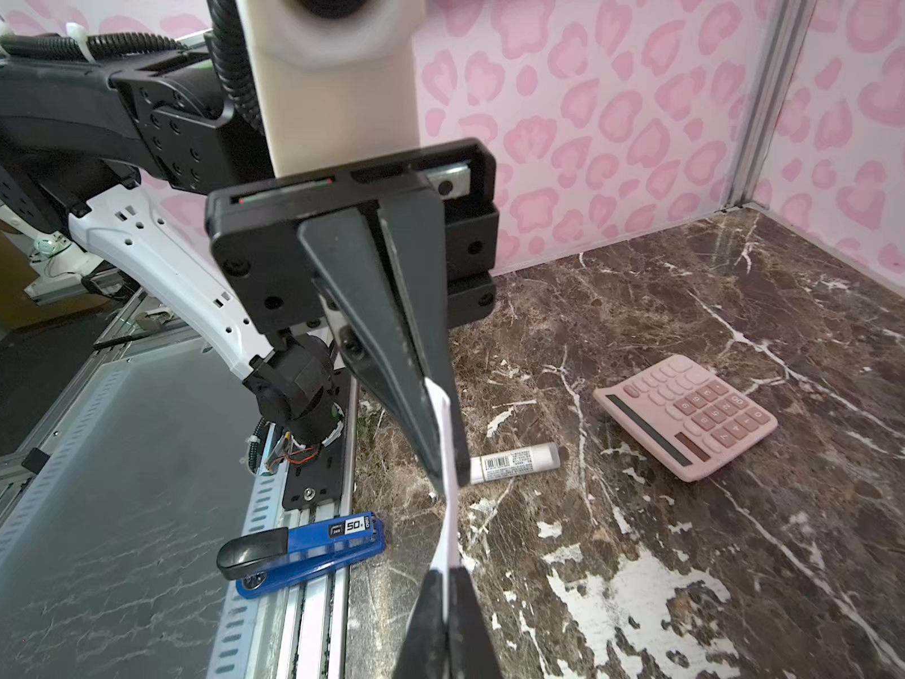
Prompt: Which has fewer pixel columns between it and the image's left edge: the white glue stick near (516,462) or the pink calculator near (685,415)?
Response: The white glue stick.

Prompt: A card covers exactly one half of the image, left or right. Which half must it be if the pink calculator near (685,415) is showing?
Response: Left.

